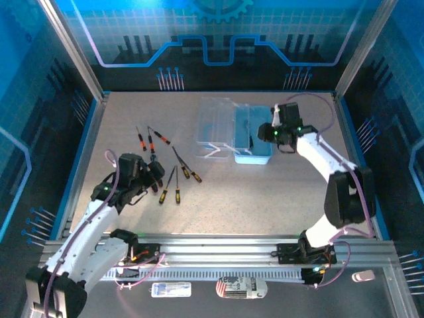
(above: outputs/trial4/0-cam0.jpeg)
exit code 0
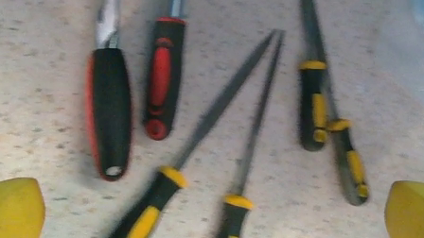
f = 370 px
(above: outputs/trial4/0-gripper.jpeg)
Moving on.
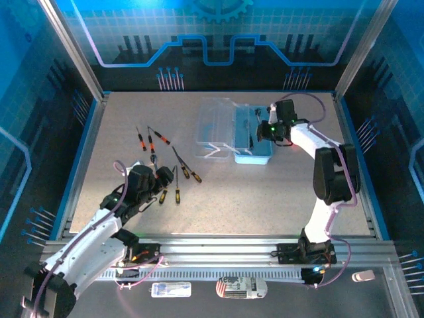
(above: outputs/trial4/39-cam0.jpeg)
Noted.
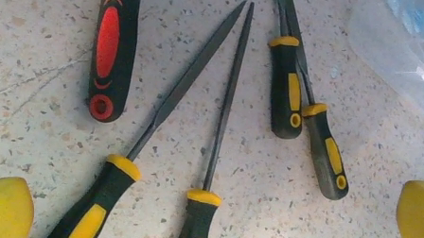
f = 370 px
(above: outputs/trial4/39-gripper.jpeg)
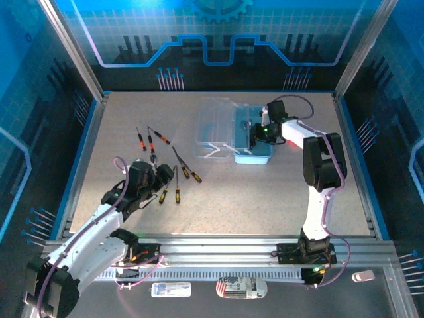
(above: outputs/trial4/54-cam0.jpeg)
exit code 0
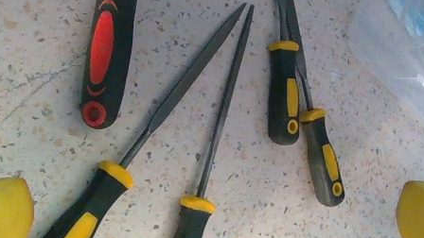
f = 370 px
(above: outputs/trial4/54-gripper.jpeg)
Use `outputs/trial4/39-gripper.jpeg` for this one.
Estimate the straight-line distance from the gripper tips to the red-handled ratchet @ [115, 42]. ~9.0 cm
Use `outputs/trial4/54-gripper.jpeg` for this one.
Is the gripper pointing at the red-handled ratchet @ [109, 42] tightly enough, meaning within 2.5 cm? No
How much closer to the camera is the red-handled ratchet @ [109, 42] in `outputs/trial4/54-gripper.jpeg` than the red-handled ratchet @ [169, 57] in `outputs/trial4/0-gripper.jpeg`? 4.3 cm
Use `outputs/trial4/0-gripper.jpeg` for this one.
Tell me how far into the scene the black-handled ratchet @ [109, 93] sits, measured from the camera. ~18.4 cm
